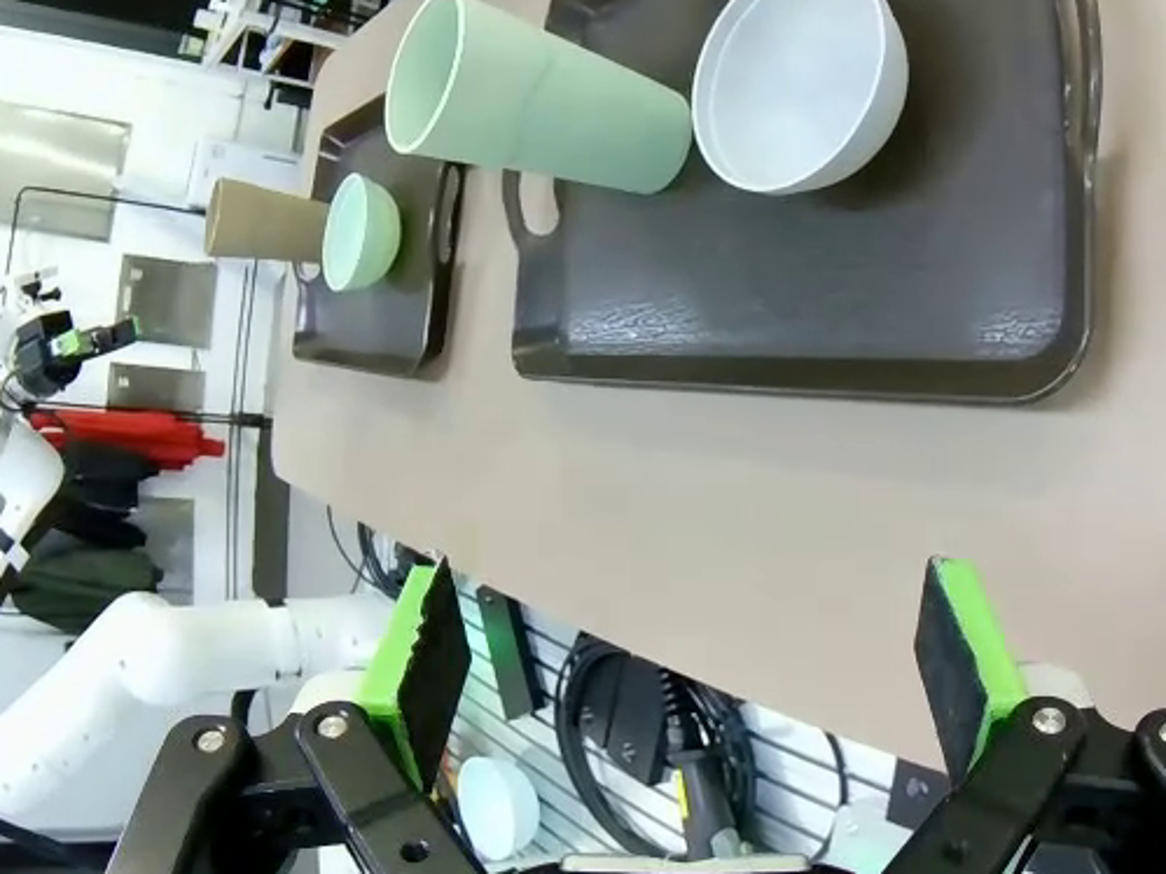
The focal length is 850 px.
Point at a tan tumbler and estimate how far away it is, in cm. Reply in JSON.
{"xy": [255, 223], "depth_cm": 80.6}
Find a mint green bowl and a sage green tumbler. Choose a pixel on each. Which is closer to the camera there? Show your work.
Mint green bowl: pixel (365, 230), depth ~ 72.1 cm
Sage green tumbler: pixel (489, 89), depth ~ 38.6 cm
Comparison: 38.6 < 72.1
Closer: sage green tumbler
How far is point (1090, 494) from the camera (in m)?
0.303
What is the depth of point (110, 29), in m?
3.022
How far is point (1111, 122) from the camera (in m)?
0.306
